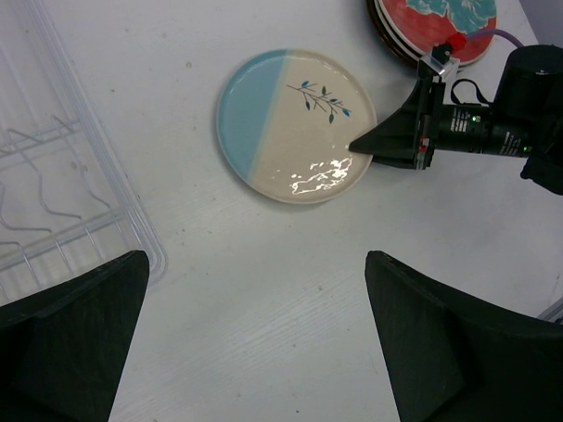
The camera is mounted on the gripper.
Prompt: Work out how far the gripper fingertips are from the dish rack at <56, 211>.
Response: 0.324 m in a straight line.

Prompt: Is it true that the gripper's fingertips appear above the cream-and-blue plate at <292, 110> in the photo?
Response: No.

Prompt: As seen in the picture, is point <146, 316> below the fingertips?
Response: Yes.

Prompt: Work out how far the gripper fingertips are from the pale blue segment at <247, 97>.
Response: 0.359 m in a straight line.

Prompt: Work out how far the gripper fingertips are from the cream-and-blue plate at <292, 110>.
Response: 0.374 m in a straight line.

